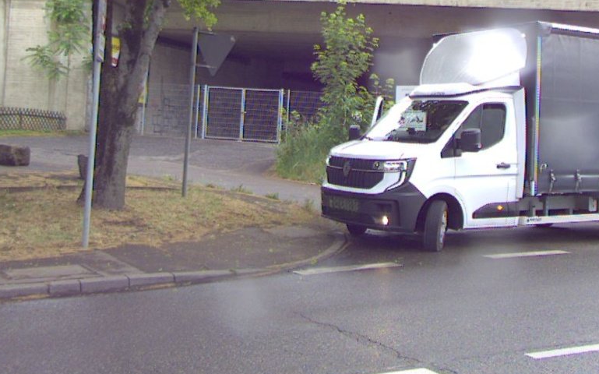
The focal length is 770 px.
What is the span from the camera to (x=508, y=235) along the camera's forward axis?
12039 mm

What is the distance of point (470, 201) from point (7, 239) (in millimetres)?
6315

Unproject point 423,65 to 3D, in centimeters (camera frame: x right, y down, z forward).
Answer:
(200, -190, 1246)

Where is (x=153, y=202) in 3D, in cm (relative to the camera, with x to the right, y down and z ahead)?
(-222, 23, 1161)

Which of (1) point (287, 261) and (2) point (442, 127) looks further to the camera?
(2) point (442, 127)

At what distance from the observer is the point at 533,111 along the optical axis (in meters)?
11.5

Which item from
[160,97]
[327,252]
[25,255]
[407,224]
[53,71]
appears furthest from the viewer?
[160,97]

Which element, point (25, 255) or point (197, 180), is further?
point (197, 180)

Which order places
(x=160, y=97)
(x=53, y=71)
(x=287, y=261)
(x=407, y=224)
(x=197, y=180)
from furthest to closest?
(x=160, y=97)
(x=53, y=71)
(x=197, y=180)
(x=407, y=224)
(x=287, y=261)

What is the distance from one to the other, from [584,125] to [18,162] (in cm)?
1077

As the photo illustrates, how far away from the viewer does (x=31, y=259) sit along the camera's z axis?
8377mm

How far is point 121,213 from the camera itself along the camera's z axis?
1092 cm

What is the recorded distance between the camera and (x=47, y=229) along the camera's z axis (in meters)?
9.77

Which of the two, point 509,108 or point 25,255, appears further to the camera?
point 509,108

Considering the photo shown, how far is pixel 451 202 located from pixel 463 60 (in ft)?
7.31

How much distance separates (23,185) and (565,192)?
8858 millimetres

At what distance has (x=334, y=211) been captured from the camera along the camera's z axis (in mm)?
11072

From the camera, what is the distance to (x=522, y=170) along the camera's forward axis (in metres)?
11.6

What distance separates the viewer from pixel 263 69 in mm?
46210

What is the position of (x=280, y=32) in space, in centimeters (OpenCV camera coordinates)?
(-88, -682, 3486)

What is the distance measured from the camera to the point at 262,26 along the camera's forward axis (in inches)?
1305

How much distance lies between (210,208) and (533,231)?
210 inches

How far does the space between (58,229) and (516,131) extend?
667 centimetres
